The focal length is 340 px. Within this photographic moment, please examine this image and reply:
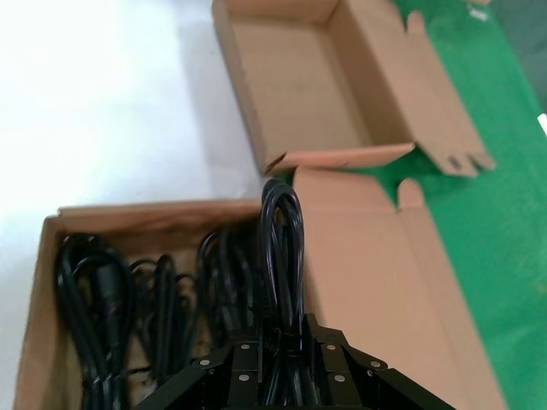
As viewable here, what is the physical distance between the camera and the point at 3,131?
282 millimetres

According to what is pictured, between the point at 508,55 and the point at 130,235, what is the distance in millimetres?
807

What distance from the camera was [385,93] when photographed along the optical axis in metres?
0.420

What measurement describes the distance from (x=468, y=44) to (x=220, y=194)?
61.0 cm

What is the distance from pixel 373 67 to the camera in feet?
1.416

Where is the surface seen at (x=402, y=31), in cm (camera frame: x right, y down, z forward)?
(21.6, -29.7, 56.1)

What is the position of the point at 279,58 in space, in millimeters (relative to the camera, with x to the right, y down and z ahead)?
(5, -192, 433)

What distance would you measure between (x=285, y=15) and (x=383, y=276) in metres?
0.367

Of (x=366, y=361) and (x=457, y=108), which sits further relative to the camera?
(x=457, y=108)

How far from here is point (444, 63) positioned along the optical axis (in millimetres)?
583

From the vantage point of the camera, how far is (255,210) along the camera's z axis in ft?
0.953

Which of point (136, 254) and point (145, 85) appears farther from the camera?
point (145, 85)

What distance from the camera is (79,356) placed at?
22.8cm

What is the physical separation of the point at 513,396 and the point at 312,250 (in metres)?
0.292

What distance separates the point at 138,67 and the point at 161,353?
28.8 cm

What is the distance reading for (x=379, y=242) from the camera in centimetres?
37.5

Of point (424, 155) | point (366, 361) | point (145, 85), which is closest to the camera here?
point (366, 361)

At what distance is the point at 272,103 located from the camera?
1.315 ft

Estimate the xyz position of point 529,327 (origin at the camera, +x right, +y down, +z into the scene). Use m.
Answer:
(0.318, 0.152, 0.414)

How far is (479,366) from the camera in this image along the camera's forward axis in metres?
0.361

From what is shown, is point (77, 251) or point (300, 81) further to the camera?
point (300, 81)

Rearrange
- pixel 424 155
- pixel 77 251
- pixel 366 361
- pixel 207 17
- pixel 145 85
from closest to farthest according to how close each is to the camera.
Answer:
1. pixel 366 361
2. pixel 77 251
3. pixel 145 85
4. pixel 207 17
5. pixel 424 155

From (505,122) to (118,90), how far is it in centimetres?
61.6
